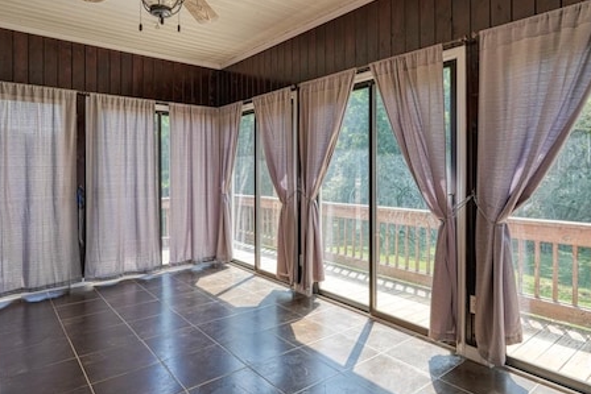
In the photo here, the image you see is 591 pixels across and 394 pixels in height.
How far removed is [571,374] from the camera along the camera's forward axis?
7.73ft

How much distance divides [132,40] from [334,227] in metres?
3.18

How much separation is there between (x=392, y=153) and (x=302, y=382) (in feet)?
6.26

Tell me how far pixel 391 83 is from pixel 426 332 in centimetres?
199

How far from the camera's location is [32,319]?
11.5ft

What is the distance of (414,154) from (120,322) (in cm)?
289

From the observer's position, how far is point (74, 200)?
428 centimetres

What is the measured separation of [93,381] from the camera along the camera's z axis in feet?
8.17

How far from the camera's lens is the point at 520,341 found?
2478 mm

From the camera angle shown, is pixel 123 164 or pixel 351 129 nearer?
pixel 351 129

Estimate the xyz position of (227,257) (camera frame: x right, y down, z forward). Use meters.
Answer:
(-0.94, 0.82, 5.30)

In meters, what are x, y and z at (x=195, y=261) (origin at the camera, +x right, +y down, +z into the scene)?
(-1.36, 0.87, 5.23)

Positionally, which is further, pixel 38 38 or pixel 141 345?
pixel 38 38

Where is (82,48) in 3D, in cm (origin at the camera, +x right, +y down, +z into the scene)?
(-245, -172, 426)

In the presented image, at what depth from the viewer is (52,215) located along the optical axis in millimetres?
4124

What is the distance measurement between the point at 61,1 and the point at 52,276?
2803 mm

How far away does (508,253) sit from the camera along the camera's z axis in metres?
2.45

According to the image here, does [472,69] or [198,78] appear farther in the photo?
[198,78]

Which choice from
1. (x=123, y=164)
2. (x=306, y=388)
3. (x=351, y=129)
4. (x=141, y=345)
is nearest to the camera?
(x=306, y=388)

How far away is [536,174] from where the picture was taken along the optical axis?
7.43ft

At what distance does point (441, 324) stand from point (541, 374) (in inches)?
24.8

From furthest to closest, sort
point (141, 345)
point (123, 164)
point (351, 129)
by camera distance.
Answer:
point (123, 164) > point (351, 129) > point (141, 345)

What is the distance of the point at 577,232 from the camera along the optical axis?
7.65 feet
